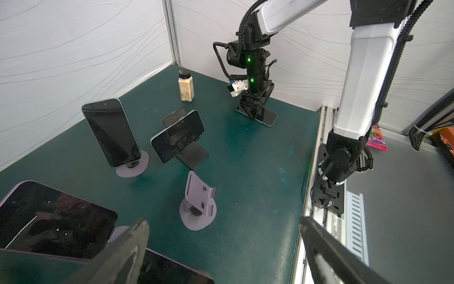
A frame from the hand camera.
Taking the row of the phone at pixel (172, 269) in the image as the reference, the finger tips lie above it.
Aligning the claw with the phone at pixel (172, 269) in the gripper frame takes 7 cm to the left and 16 cm down.
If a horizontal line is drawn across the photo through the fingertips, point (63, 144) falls above it.
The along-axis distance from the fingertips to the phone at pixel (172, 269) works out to 6 cm.
